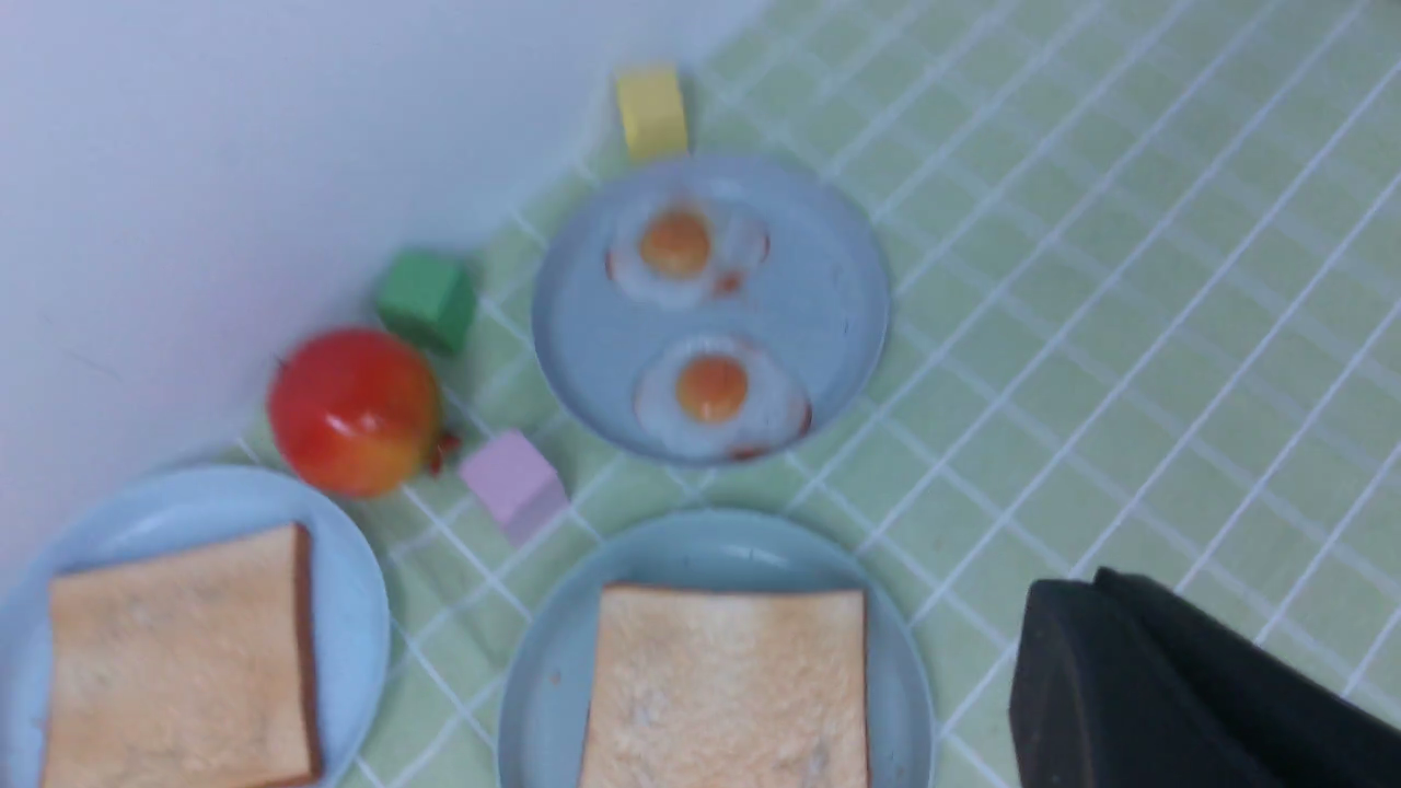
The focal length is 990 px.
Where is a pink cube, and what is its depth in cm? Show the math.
Position in the image: (508, 474)
Edges: (486, 446), (545, 523)
Size in the image = √((545 - 486)² + (523 - 446)²) = 97 px
Physical size ≈ 4.7 cm
Depth = focal length · physical size / size in the image = 990 · 4.7 / 97 = 48.0 cm
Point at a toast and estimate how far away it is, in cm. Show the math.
Position in the image: (182, 693)
Edges: (53, 667), (313, 654)
Size in the image = √((313 - 53)² + (667 - 654)²) = 260 px
Physical size ≈ 11.2 cm
Depth = focal length · physical size / size in the image = 990 · 11.2 / 260 = 42.6 cm
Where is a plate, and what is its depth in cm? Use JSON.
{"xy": [197, 507], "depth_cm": 47.9}
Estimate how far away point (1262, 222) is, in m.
0.554
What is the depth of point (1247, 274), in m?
0.540
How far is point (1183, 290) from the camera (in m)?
0.537
